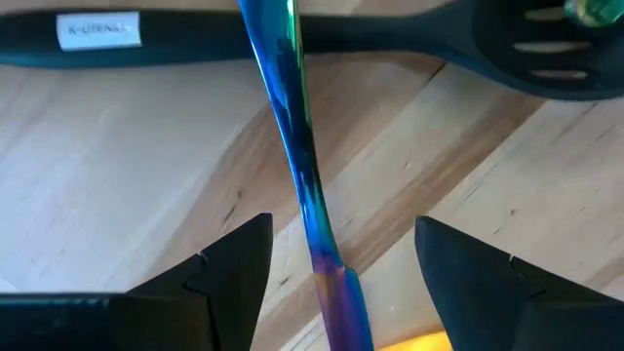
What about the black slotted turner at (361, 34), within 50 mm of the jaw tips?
No.

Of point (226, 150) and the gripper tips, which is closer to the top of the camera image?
Point (226, 150).

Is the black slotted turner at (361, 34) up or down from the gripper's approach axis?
Up.

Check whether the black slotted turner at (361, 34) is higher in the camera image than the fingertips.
Yes.

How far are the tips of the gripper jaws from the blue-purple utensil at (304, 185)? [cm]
2.7 cm.

